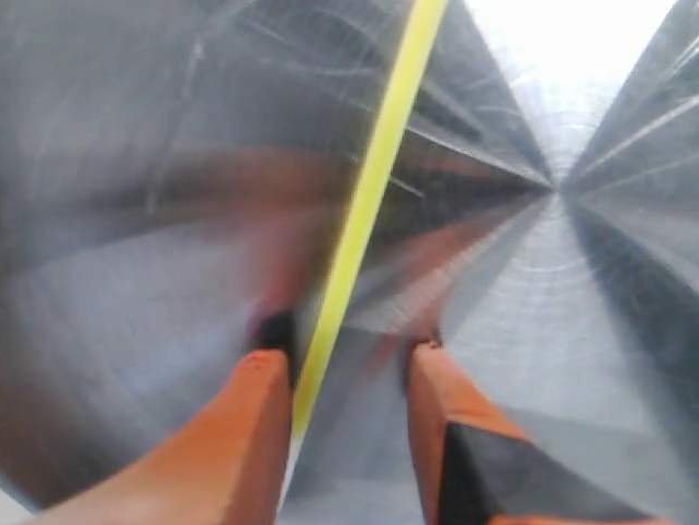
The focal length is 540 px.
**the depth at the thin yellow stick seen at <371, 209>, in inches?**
Maybe 4.2 inches.

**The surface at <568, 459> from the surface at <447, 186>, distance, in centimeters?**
Best guess: 8.2 centimeters.

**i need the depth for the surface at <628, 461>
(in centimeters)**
The surface at <628, 461> sits about 14.2 centimeters away.

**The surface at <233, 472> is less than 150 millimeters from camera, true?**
yes

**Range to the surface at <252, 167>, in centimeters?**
The depth is 10.3 centimeters.

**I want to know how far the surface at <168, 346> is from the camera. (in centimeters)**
Depth: 12.0 centimeters.

